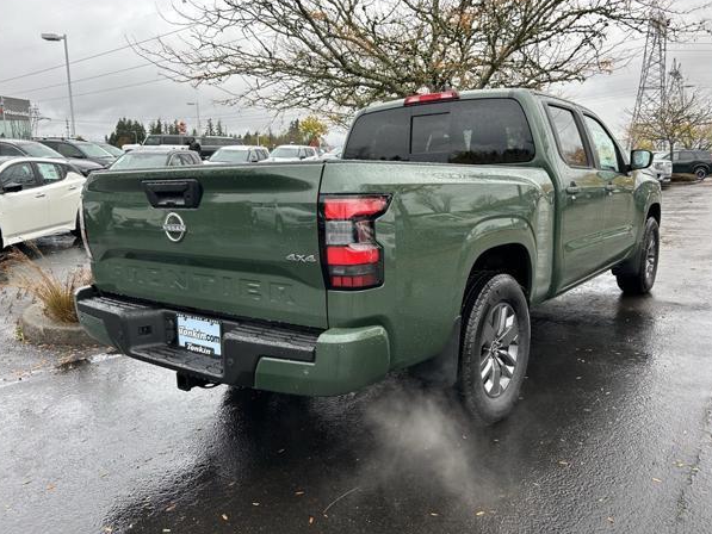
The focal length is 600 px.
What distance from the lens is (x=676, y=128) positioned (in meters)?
35.2

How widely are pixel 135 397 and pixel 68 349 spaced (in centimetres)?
139

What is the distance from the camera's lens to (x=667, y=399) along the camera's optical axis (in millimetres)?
3764

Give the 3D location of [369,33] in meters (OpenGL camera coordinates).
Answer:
(0.20, 3.57, -9.11)

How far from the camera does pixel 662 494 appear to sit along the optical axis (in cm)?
274

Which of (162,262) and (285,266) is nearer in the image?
(285,266)

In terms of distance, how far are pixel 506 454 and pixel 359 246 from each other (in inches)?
59.1

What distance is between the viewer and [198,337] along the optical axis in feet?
9.71

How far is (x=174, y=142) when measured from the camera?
1406 inches

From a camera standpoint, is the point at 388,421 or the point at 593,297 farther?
the point at 593,297

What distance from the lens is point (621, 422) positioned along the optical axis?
3483mm

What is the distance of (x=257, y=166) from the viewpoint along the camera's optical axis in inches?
102

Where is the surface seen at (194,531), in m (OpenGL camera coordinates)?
(-0.70, -1.15, -2.59)

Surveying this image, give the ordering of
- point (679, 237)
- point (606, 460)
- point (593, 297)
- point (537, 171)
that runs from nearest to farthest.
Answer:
point (606, 460) < point (537, 171) < point (593, 297) < point (679, 237)

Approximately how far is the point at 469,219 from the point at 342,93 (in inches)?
289

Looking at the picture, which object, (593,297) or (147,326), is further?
(593,297)

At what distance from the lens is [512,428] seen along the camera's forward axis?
11.2 ft

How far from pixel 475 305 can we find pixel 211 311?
4.50 ft

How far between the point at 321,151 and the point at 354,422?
31327 millimetres

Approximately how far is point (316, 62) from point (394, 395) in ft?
22.3

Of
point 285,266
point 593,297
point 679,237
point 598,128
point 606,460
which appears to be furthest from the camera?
point 679,237

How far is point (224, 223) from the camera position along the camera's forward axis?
272 cm

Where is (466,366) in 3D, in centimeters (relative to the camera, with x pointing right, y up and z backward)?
(59, -53, -314)
